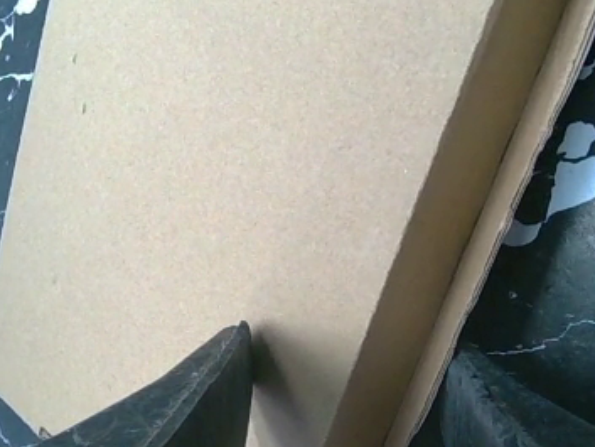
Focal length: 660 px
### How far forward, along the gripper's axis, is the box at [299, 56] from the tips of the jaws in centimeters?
3.9

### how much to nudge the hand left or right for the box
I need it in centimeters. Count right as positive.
-0.9

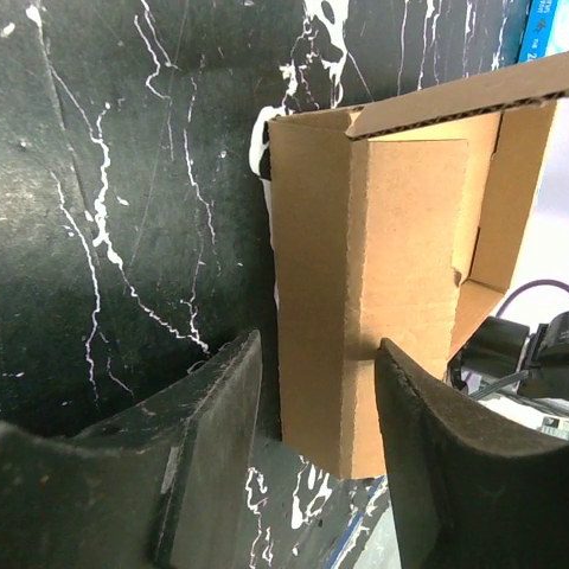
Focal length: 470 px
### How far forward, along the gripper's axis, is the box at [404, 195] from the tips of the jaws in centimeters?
1.8

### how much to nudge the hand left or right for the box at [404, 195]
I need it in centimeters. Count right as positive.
+2.4

